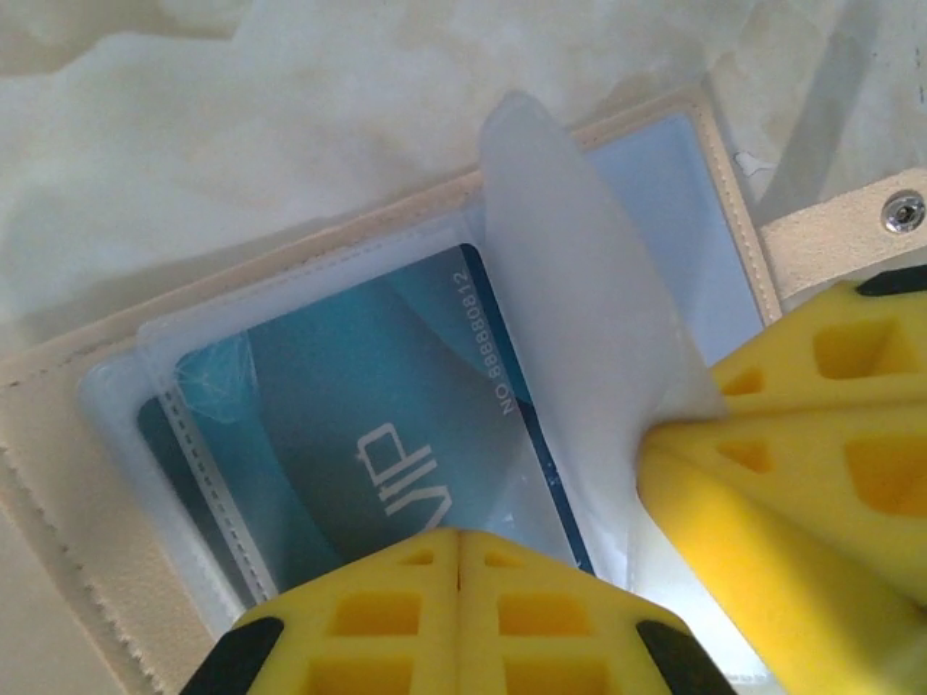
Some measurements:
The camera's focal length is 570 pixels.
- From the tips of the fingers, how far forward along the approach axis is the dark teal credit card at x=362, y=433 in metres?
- 0.010 meters.
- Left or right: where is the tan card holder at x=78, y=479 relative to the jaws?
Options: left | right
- left
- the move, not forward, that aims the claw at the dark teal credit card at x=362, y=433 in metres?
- Left 0.016 meters; up 0.018 meters.
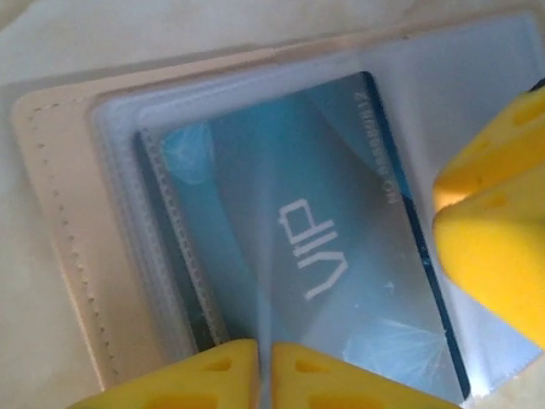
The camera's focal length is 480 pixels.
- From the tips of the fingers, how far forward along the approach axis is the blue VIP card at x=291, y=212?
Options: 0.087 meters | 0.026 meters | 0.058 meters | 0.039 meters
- 0.026 meters
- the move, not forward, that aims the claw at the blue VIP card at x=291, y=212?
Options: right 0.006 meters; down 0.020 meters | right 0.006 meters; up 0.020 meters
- right 0.006 meters; up 0.020 meters
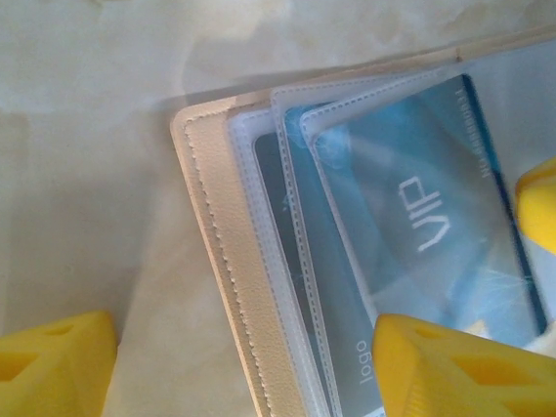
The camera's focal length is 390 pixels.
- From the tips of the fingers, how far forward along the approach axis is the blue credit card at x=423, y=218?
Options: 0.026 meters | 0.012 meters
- 0.026 meters
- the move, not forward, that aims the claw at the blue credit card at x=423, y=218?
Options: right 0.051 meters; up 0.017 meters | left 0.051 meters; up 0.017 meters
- right 0.051 meters; up 0.017 meters
